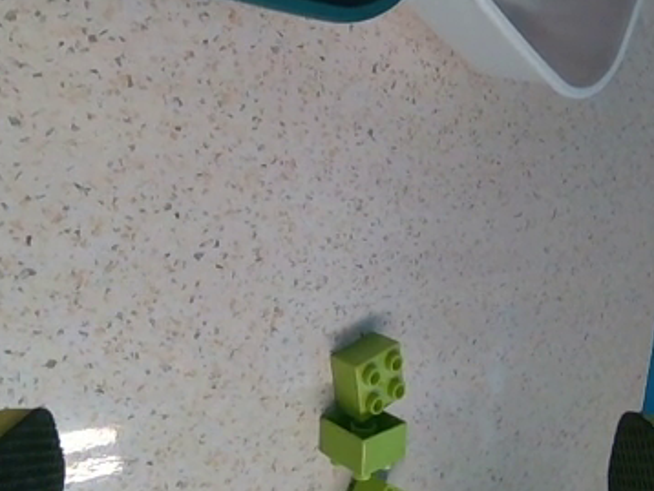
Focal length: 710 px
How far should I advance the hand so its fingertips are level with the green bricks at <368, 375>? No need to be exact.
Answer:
Something like 20 centimetres.
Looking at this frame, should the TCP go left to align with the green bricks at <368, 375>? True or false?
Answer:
False
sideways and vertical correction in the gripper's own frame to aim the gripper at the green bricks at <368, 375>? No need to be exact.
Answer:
The gripper should go 2 centimetres right and 17 centimetres down.
